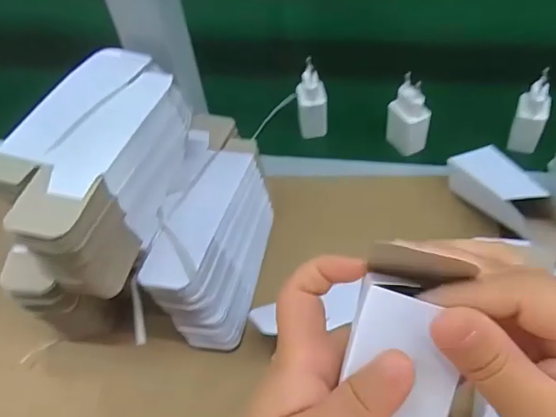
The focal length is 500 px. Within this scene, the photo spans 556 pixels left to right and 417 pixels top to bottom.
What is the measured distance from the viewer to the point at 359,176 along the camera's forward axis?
0.49 meters

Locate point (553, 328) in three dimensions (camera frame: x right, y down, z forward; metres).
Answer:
(0.094, 0.041, 0.166)

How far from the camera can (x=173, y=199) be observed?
1.273ft

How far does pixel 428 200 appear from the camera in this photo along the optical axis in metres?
0.48

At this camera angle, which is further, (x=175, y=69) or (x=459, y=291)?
(x=175, y=69)

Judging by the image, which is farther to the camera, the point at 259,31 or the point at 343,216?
the point at 259,31

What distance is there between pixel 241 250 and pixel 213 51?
514 mm

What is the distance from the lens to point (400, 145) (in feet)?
1.71

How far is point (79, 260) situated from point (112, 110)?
0.330 feet

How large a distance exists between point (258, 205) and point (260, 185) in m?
0.02

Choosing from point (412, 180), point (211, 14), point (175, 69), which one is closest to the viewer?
point (175, 69)

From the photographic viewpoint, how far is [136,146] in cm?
32.6

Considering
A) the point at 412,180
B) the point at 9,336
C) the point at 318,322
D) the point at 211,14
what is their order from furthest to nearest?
the point at 211,14, the point at 9,336, the point at 412,180, the point at 318,322

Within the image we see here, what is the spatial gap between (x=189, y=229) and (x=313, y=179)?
0.543 feet

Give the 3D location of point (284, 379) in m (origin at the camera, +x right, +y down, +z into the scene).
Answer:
(0.003, 0.068, 0.198)

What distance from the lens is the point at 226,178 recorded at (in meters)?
0.39

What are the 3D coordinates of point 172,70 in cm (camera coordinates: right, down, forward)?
(-8.3, -10.9, 41.1)

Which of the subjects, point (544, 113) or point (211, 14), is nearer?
point (544, 113)

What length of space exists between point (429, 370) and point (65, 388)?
53.2cm

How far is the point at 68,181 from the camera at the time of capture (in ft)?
0.97

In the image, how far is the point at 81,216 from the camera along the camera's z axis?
28.5cm

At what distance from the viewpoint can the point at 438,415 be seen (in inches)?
7.36

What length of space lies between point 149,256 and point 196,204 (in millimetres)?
53
